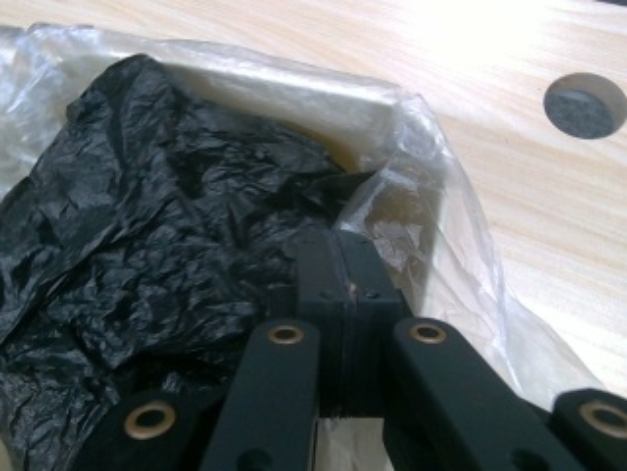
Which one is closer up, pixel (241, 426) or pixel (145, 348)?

The nearer one is pixel (241, 426).

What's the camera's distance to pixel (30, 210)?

It's 98 mm away.

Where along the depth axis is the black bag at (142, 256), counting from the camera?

115 mm, roughly.

